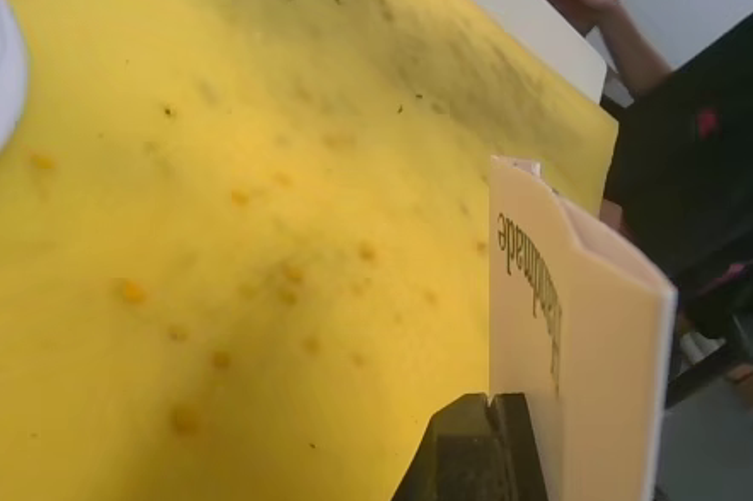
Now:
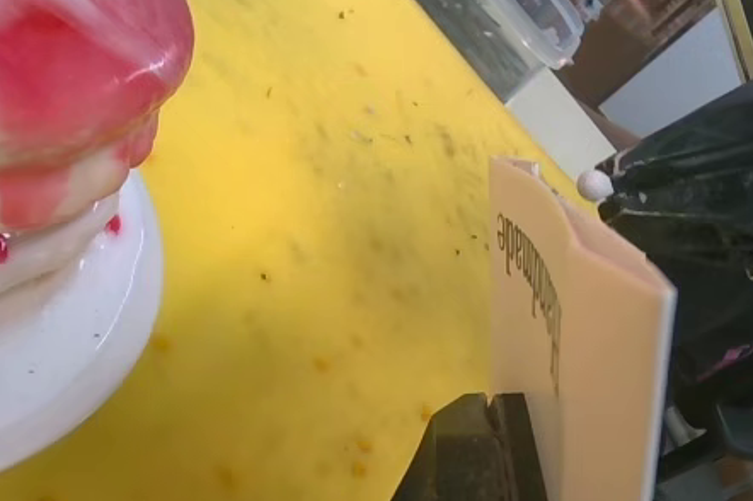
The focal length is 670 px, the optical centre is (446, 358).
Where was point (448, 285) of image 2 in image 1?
[391, 137]
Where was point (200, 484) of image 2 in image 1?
[90, 294]
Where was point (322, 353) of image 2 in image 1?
[240, 186]
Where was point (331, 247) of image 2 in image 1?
[248, 90]
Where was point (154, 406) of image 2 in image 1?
[32, 218]
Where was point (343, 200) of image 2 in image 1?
[261, 49]
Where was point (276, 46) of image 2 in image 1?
out of view
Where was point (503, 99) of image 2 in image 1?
out of view
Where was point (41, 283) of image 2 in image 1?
out of view
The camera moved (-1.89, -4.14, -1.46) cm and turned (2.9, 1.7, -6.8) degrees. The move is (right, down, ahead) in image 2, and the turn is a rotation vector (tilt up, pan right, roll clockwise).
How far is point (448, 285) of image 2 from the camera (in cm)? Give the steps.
Same point in image 1: (391, 137)
Lens distortion: small
Without the rotation = (391, 137) rotated by (-2.9, -1.7, 6.8) degrees = (396, 167)
Parallax in y = 167 - 285 = -118 px
Pixels from centre = 167 - 358 = -191 px
Depth = (focal length × move down - pixels from centre × move ahead) / parallax = (670 × (-4.14) - (-191) × (-1.46)) / (-118) = (-2773.8 - 278.86) / (-118) = -3052.66 / (-118) = 25.9 cm
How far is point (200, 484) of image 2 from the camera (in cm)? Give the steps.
Same point in image 1: (90, 294)
Lens distortion: small
Without the rotation = (90, 294) rotated by (-2.9, -1.7, 6.8) degrees = (74, 284)
Parallax in y = 284 - 484 = -200 px
Pixels from centre = 284 - 358 = -74 px
Depth = (focal length × move down - pixels from centre × move ahead) / parallax = (670 × (-4.14) - (-74) × (-1.46)) / (-200) = (-2773.8 - 108.04) / (-200) = -2881.84 / (-200) = 14.4 cm
